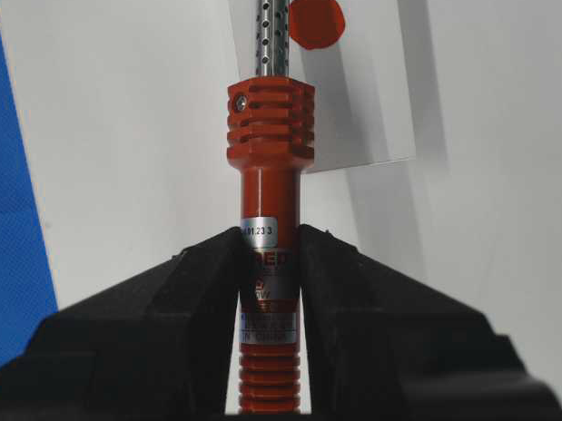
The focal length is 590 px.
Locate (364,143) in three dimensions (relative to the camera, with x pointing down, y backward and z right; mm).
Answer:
(-22, -198, 28)

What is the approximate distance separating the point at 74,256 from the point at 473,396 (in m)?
0.182

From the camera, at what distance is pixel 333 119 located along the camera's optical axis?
0.645 ft

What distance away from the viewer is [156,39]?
21.4cm

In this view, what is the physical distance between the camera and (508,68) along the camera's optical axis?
214mm

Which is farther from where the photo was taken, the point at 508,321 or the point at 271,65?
the point at 508,321

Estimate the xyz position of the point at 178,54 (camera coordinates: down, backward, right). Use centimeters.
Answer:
(-5.6, -21.4, -3.7)

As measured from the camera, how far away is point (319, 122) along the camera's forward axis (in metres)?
0.197

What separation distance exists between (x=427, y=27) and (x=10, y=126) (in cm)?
16.0

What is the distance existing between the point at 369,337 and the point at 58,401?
0.132ft

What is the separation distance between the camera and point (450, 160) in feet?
0.711

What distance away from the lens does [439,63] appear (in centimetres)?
21.4

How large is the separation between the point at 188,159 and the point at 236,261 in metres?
0.080

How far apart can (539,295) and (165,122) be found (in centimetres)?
15.3

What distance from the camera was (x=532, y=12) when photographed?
21.3cm

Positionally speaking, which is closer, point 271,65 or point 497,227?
point 271,65

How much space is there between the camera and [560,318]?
0.222 meters

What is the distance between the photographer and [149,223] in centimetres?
21.9

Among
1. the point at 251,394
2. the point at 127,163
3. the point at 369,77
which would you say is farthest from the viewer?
the point at 127,163

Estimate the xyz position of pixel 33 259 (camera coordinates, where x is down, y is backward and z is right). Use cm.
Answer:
(1.9, -23.1, -9.8)

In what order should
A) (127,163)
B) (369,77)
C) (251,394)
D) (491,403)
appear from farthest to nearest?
(127,163)
(369,77)
(251,394)
(491,403)

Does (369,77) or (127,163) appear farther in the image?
(127,163)
